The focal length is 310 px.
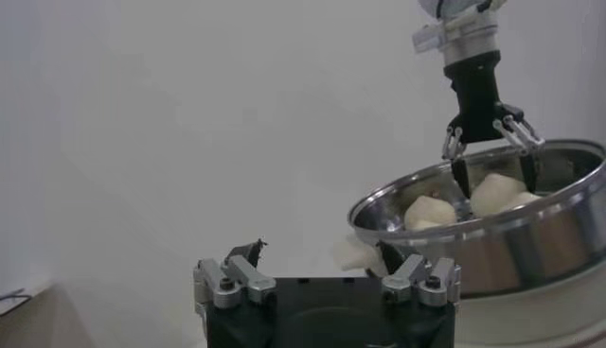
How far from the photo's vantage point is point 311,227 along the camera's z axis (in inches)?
27.88

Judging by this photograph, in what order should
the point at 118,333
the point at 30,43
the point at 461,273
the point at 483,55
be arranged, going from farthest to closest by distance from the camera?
the point at 118,333 → the point at 30,43 → the point at 483,55 → the point at 461,273

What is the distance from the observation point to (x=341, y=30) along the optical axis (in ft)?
2.211

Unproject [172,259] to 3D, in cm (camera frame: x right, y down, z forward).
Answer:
(-29.1, 18.6, 68.5)

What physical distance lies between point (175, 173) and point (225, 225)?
0.510 feet

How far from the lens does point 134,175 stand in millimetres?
658

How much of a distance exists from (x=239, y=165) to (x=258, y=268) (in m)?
0.237

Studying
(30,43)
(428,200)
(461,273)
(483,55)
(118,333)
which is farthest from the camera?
(118,333)

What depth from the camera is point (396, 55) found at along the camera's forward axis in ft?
2.260

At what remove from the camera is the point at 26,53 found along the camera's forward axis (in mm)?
612

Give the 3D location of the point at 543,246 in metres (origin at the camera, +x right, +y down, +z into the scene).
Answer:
(0.216, 0.064, 0.279)

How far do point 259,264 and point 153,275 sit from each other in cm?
23.4

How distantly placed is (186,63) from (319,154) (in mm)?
341

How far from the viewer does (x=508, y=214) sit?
0.917ft

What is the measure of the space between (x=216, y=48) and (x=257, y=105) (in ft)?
0.471

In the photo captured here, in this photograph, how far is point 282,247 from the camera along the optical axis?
2.318 ft

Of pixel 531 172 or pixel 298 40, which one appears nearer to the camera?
pixel 531 172

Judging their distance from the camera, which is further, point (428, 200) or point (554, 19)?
point (554, 19)

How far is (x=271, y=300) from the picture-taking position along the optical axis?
5.98 inches

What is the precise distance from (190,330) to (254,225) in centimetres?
28.4

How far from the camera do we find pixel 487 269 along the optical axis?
0.958 feet

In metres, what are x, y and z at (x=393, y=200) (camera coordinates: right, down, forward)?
(0.141, 0.039, 0.496)

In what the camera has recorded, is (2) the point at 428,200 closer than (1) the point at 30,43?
Yes
